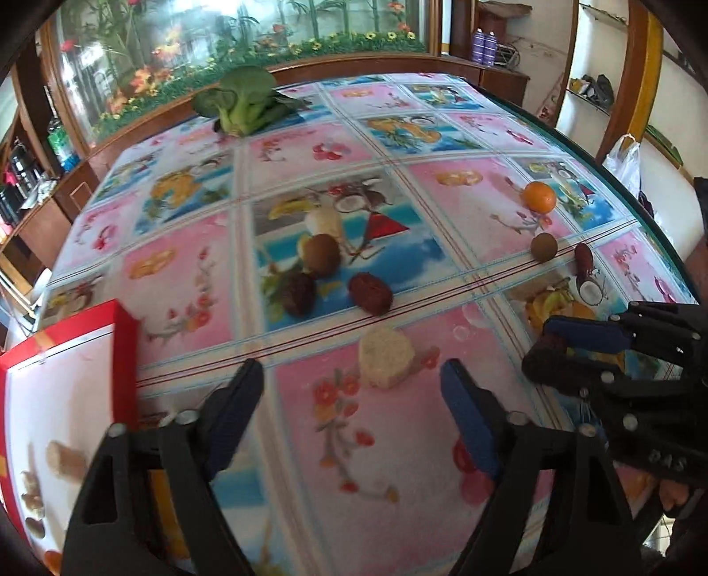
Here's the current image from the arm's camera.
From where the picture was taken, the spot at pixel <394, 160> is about 244 mm away.
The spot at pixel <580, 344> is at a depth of 113 mm.
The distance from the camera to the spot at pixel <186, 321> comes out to 155 mm.
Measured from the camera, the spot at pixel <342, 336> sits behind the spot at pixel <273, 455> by 35 mm.
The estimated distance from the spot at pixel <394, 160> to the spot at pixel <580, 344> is 225 mm.
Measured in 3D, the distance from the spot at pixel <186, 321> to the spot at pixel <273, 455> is 102 mm.
